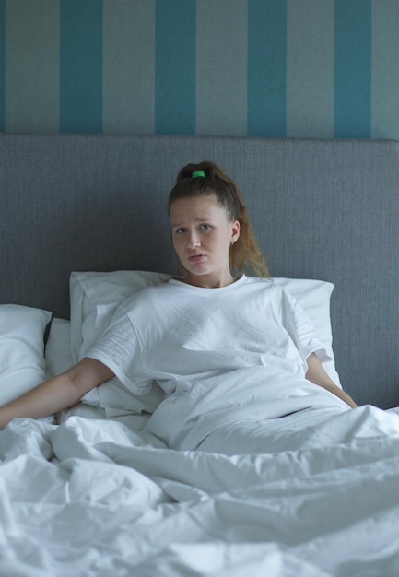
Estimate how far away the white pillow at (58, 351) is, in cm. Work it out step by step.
Edge pixels: (55, 317), (58, 374)
Actual size ≈ 17.6 cm
Size in pixels = √((58 − 55)² + (374 − 317)²) = 57 px
Focal length ≈ 690 px
Depth = focal length × actual size ÷ size in pixels = 690 × 17.6 ÷ 57 = 213.1 cm
